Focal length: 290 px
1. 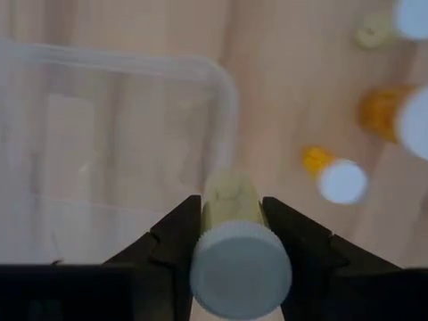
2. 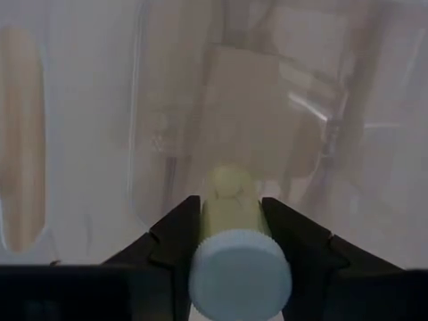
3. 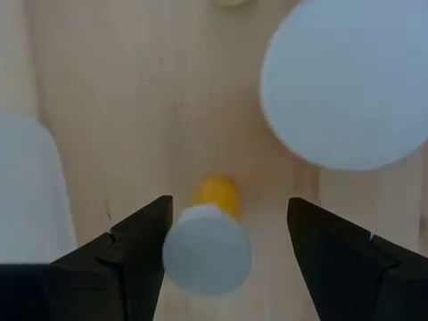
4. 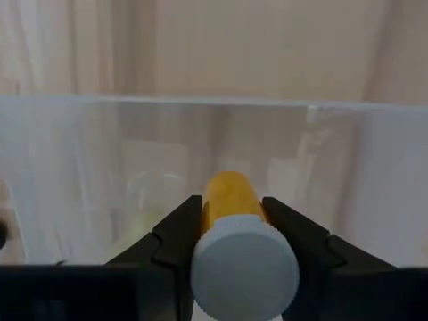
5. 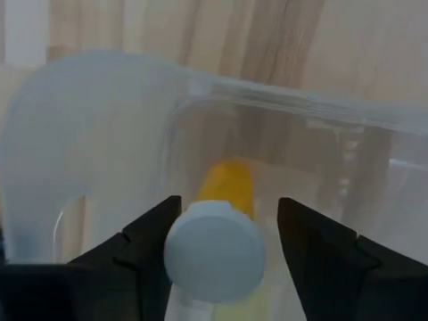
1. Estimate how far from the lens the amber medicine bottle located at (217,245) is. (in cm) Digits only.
6.9
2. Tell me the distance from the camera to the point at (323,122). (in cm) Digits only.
12.4
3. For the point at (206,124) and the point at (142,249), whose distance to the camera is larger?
point at (206,124)
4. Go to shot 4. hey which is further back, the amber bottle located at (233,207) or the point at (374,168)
point at (374,168)
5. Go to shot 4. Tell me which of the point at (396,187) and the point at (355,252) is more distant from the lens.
point at (396,187)
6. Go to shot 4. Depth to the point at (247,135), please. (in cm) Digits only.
16.9
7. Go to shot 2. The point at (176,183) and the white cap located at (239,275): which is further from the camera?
point at (176,183)
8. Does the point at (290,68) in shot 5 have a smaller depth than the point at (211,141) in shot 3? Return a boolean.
True
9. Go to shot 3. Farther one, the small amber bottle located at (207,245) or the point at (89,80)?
point at (89,80)
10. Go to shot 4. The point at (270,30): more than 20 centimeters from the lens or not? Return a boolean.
False
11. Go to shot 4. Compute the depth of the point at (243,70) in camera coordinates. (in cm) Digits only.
15.8
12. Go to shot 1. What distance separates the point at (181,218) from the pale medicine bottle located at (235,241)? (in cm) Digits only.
2.1
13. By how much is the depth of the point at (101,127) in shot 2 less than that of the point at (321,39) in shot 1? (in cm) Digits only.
8.7
